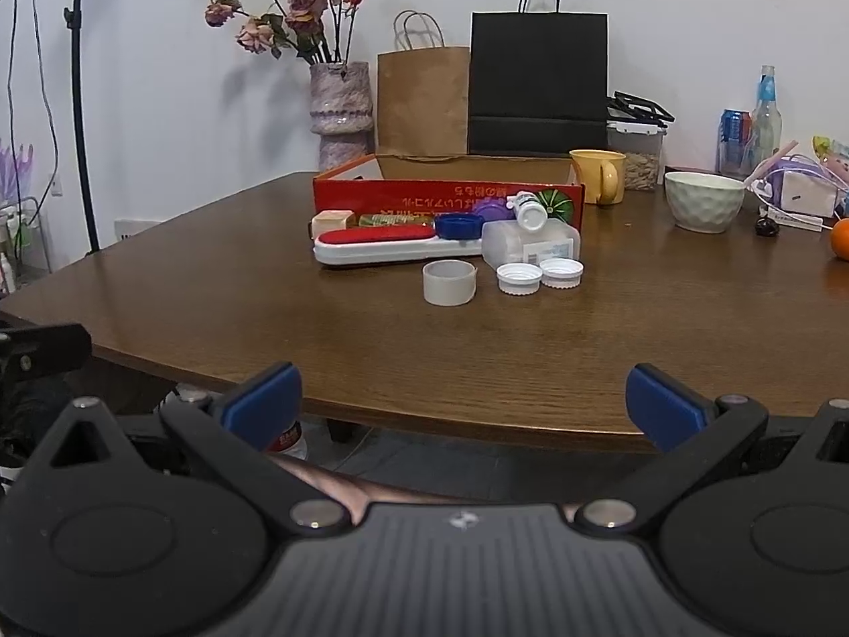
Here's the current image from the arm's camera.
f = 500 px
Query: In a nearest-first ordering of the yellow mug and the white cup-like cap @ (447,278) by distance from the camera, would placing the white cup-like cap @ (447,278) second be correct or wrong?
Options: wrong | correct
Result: wrong
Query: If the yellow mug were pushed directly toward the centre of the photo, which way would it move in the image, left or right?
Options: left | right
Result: left
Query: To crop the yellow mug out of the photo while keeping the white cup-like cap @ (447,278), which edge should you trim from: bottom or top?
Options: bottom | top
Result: top
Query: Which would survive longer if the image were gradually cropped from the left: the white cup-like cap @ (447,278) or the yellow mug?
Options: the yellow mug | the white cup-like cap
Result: the yellow mug
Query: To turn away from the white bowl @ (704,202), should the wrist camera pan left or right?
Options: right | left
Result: left
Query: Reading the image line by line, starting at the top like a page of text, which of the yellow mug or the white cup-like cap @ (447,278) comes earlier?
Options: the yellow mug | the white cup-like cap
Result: the yellow mug
